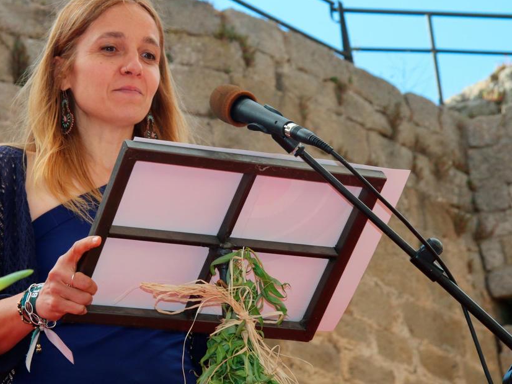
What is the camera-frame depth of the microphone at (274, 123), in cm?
376.8
